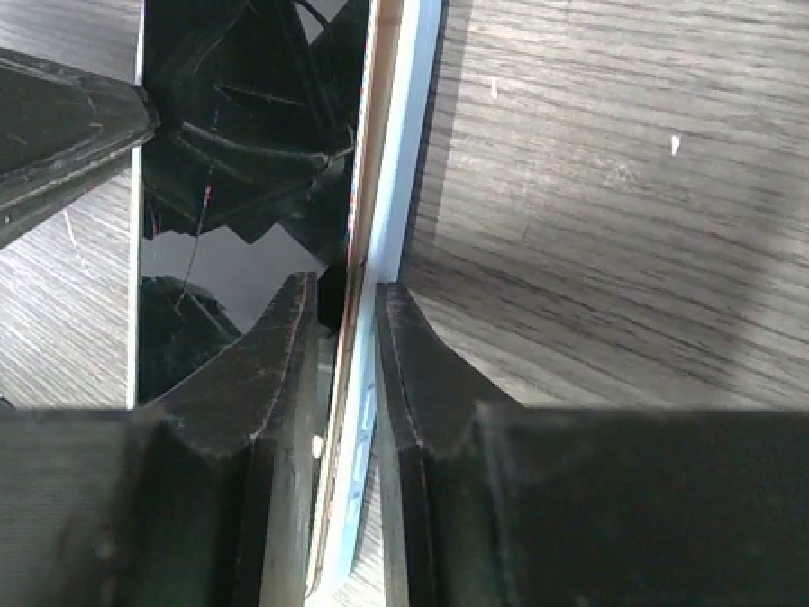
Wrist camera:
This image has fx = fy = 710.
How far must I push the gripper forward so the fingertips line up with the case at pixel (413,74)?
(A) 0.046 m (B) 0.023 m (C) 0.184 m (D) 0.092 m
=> (B)
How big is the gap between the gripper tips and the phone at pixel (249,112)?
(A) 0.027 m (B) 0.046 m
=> (B)
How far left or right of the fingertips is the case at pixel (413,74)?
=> 0.013 m right.
